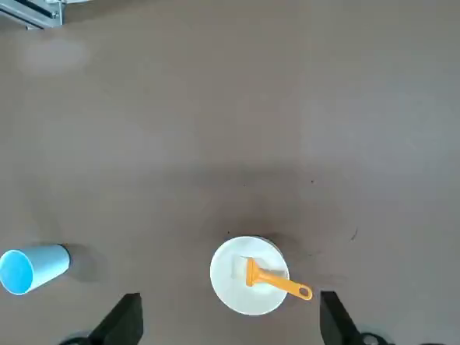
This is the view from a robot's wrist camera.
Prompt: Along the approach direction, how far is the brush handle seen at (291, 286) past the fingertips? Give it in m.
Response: 0.252 m

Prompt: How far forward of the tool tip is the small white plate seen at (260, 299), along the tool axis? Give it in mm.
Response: 288 mm

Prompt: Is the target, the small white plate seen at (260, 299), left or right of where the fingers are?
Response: Right

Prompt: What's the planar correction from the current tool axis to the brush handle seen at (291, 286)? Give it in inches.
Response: Right 2.6 in, then down 4.4 in

